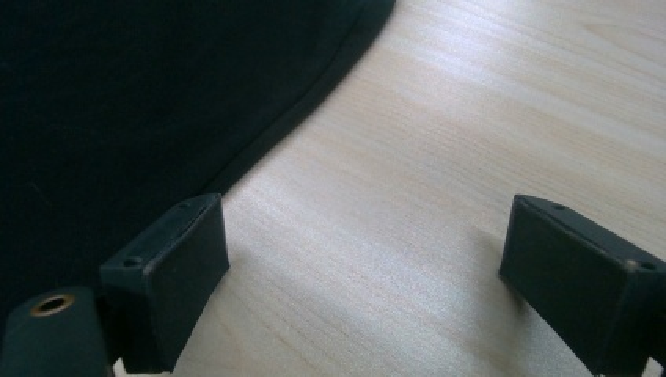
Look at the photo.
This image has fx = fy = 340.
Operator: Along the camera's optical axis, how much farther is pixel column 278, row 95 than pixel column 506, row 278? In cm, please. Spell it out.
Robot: three centimetres
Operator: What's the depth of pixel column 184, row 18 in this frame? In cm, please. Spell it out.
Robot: sixteen centimetres
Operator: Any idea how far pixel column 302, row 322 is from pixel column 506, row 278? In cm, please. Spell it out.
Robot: six centimetres
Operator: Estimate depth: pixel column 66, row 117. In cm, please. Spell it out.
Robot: thirteen centimetres
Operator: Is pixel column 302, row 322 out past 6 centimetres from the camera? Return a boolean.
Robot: true
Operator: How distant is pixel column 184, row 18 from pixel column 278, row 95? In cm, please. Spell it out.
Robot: seven centimetres
